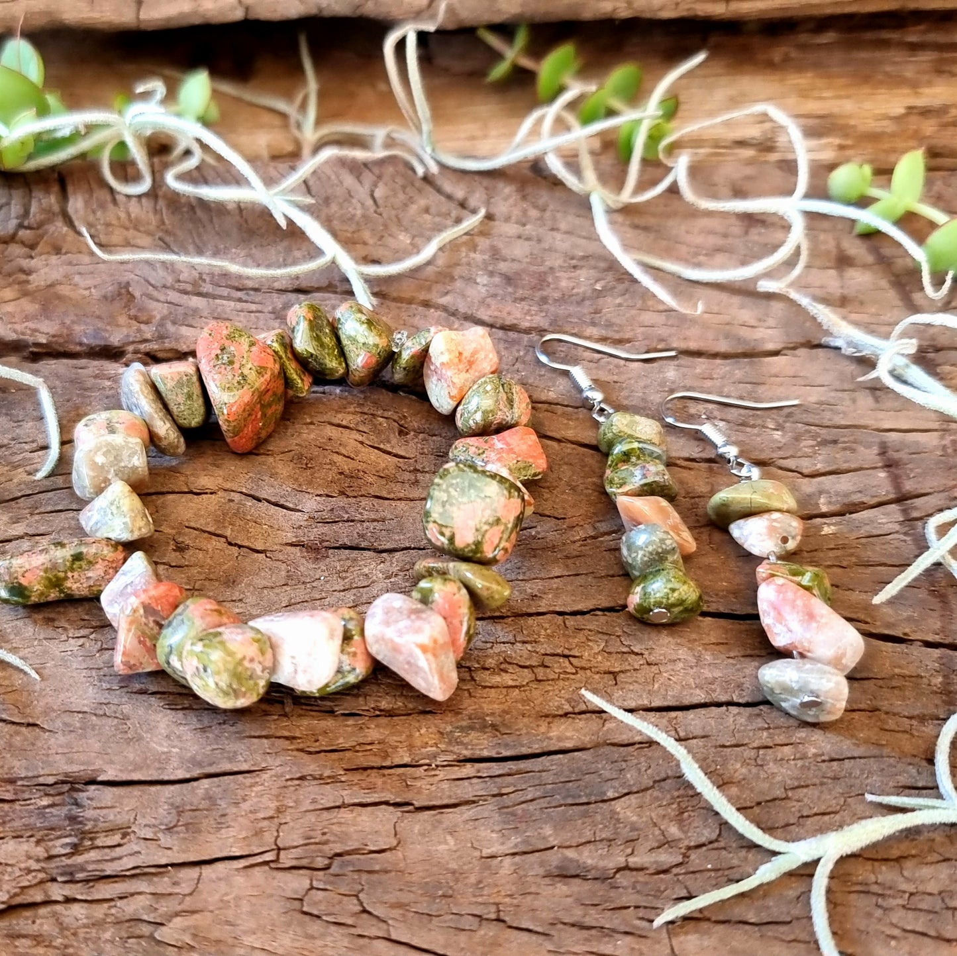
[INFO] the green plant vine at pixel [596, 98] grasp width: 0.014 m
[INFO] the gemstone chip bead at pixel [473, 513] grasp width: 0.014 m
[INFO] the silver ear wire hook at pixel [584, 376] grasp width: 0.012 m
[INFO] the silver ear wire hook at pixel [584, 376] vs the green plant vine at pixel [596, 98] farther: The green plant vine
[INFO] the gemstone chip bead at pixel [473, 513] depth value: 0.178 m
